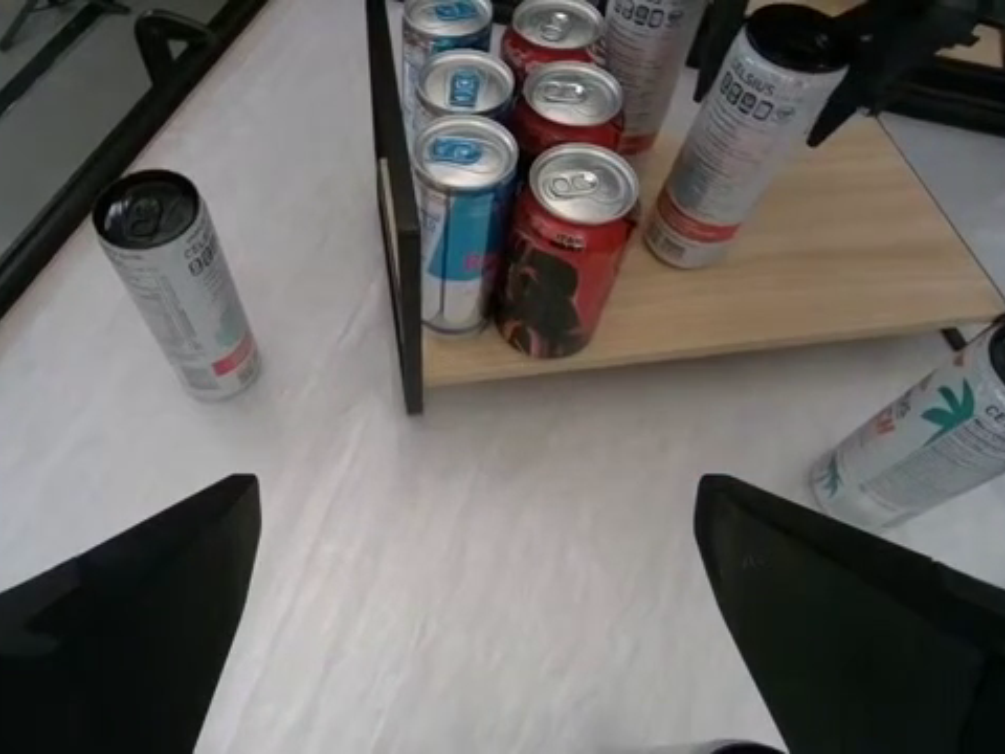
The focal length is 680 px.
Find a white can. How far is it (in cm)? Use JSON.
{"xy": [983, 417], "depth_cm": 30.2}
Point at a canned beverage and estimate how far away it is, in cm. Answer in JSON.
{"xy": [784, 70], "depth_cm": 32.9}
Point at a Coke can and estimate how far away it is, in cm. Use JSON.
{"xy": [545, 45], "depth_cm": 38.8}
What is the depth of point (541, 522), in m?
0.419
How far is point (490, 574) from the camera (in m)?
0.403
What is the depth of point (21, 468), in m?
0.437
